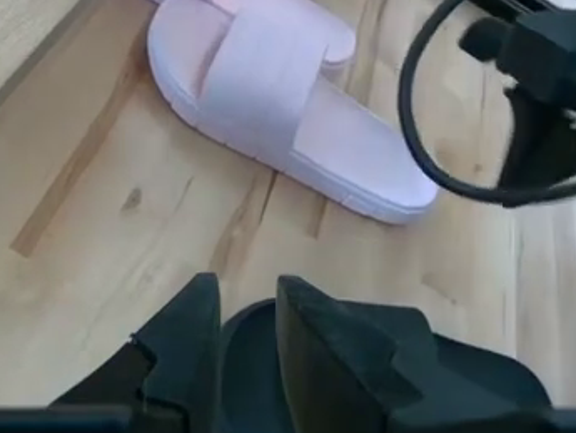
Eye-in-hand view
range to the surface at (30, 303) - 0.271 m
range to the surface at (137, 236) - 0.321 m
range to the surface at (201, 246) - 0.341 m
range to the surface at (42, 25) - 0.177 m
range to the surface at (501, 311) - 0.452 m
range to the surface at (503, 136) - 0.576 m
